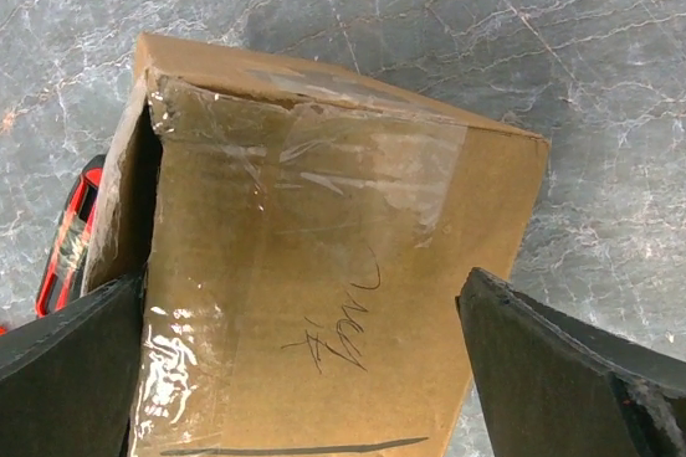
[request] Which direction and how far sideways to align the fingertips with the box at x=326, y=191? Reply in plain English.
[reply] About 0.6 centimeters right, I think.
